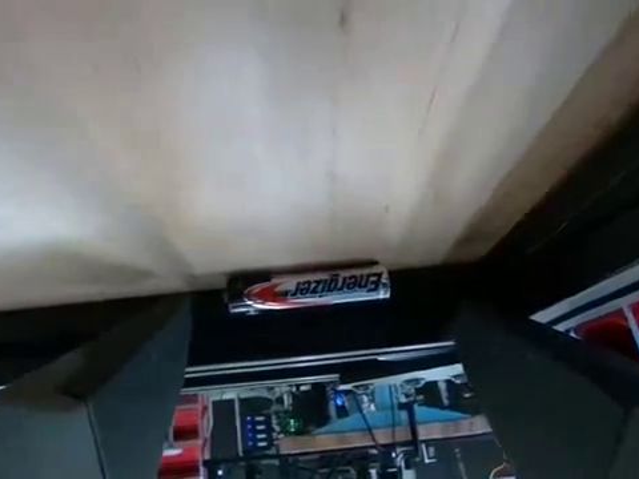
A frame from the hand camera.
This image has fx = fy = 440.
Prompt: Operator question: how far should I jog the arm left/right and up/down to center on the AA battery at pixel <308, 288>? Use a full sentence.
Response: For the TCP to aim directly at the AA battery at pixel <308, 288>, the required in-plane correction is 0.6cm to the left and 0.4cm up.

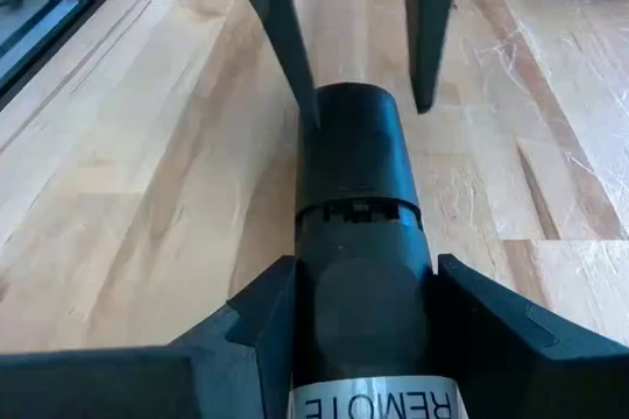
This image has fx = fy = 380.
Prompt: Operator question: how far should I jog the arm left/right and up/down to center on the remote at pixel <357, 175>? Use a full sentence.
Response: For the TCP to aim directly at the remote at pixel <357, 175>, the required in-plane correction is 0.5cm to the left and 2.5cm up.

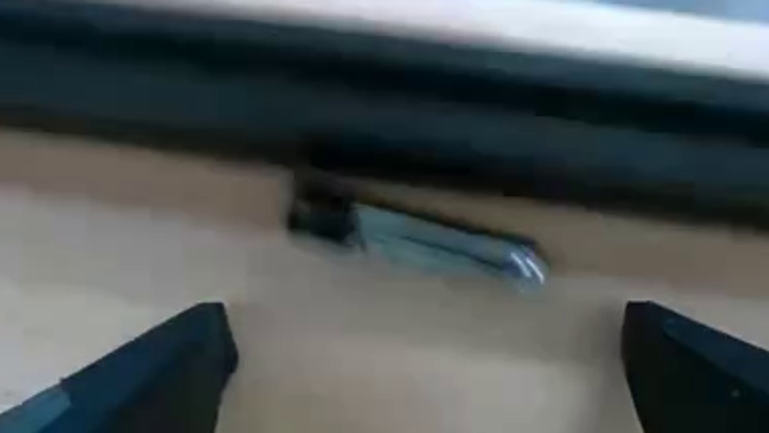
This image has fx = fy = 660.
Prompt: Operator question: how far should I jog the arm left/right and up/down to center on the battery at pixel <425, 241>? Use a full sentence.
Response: For the TCP to aim directly at the battery at pixel <425, 241>, the required in-plane correction is 0.2cm to the left and 1.4cm up.

